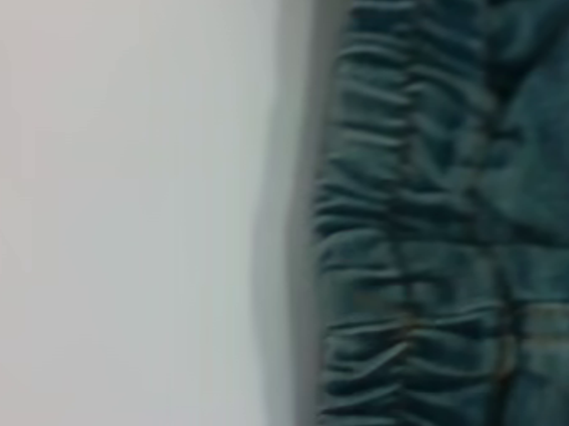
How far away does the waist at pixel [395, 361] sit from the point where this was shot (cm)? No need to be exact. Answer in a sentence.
In this image, the depth of the waist at pixel [395, 361] is roughly 23 cm.
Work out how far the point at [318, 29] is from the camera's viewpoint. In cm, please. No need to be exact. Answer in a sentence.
From where the picture was taken, the point at [318, 29] is about 25 cm away.
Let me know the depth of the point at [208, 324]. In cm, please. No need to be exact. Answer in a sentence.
Relative to the camera, the point at [208, 324] sits at a depth of 22 cm.
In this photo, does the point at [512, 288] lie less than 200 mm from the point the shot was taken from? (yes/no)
No
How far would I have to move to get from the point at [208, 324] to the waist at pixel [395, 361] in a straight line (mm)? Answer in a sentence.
In the real scene, the point at [208, 324] and the waist at pixel [395, 361] are separated by 44 mm, point to point.
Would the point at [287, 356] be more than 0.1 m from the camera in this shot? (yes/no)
Yes
